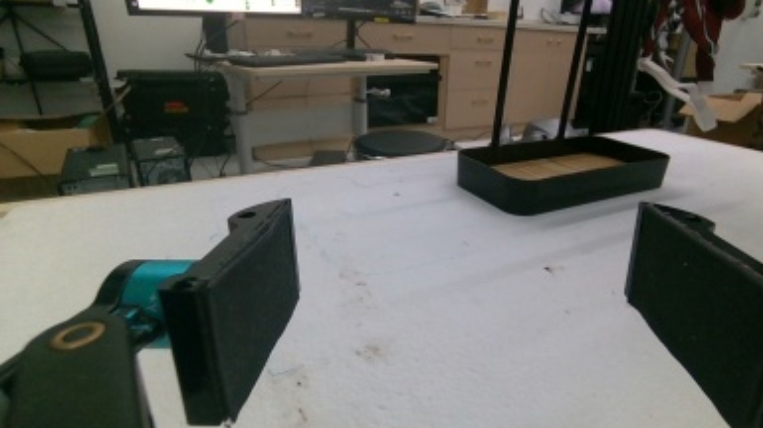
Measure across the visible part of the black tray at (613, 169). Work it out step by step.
Physical span ~ 19.8 cm
Opposite edges: (462, 186), (667, 163)
Span in pixels = sqrt((667 - 462)**2 + (186 - 163)**2) = 206 px
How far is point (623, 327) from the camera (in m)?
0.215
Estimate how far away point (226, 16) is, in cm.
151.6
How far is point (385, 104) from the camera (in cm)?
279.5
